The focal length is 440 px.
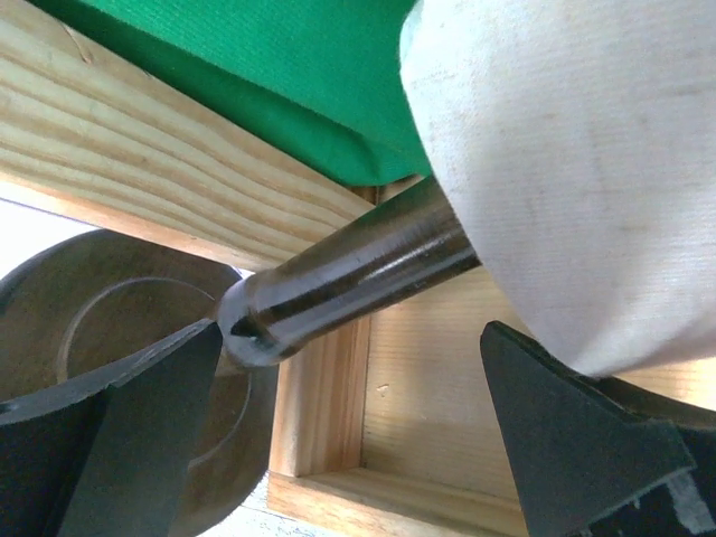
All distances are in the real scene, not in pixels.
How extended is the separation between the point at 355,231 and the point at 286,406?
0.342ft

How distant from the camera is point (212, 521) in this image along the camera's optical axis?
21.0 centimetres

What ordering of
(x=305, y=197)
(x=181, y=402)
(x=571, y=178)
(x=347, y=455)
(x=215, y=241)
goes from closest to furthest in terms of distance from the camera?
(x=571, y=178) → (x=181, y=402) → (x=215, y=241) → (x=305, y=197) → (x=347, y=455)

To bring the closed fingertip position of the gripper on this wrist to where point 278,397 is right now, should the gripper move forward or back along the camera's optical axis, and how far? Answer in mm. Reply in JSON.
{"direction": "forward", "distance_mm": 44}

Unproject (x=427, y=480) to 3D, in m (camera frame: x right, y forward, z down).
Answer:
(0.029, 0.191, 0.090)

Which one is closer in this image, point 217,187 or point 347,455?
point 217,187

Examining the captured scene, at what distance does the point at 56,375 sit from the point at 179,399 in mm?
94

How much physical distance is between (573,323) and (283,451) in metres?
0.141

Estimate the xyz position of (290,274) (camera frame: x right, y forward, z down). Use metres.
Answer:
(-0.021, 0.129, 0.000)

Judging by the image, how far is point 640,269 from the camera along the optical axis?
0.228ft

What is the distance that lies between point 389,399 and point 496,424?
5.3 cm

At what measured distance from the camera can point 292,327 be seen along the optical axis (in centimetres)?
13.3

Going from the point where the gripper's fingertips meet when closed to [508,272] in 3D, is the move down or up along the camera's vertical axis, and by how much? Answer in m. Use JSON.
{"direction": "up", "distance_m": 0.019}

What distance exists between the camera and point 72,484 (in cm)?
7.3

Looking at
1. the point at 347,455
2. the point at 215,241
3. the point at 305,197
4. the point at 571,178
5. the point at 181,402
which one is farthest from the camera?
the point at 347,455

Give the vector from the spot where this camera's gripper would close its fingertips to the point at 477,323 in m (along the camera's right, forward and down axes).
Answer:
(0.056, 0.045, 0.003)

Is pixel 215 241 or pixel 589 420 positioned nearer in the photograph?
pixel 589 420

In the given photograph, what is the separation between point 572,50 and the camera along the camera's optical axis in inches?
2.39

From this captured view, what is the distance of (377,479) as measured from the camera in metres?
0.193

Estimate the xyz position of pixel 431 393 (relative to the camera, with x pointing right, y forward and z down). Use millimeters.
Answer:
(32, 200, 54)

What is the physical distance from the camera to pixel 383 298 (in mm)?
115

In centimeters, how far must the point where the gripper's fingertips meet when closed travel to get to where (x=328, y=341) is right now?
5.5

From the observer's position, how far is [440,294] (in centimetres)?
20.9

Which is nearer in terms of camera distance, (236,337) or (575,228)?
(575,228)

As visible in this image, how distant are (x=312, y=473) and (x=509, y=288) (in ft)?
0.464

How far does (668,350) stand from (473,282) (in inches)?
4.92

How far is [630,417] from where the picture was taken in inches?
2.81
